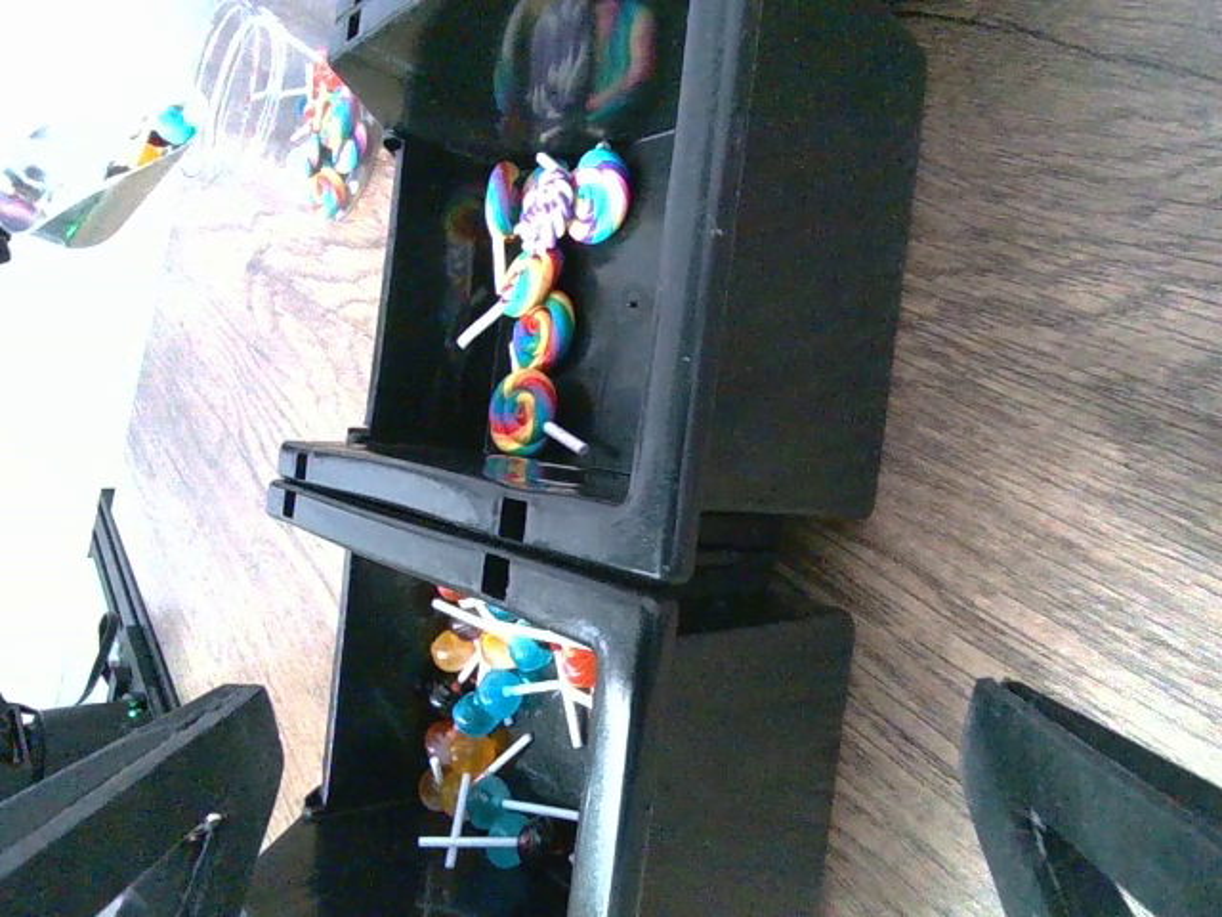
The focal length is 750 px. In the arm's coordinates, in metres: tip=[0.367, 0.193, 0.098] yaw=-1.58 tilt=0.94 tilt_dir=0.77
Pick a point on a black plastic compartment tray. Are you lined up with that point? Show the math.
Black plastic compartment tray: pixel (718, 679)
Going straight down, the gripper lands at: (653, 721)
Error right in the picture ≈ -0.008 m (as if seen from straight overhead; perspective puts the point's pixel right of the landing spot)
Error up in the picture ≈ 0.003 m
Picture right, in the arm's axes = (cos(yaw), sin(yaw)) = (cos(-1.58), sin(-1.58)) = (-0.009, -1.000)
Picture up, in the arm's axes = (-sin(yaw), cos(yaw)) = (1.000, -0.009)
Move = error right · picture right + error up · picture up = -0.008 · (-0.009, -1.000) + 0.003 · (1.000, -0.009) = (0.003, 0.008) m
New position = tip + move = (0.367, 0.193) + (0.003, 0.008) = (0.370, 0.201) m
Distance to move = √(0.003² + 0.008²) = 0.009 m
Lined up (within 0.02 m)? 0.009 < 0.02, so yes
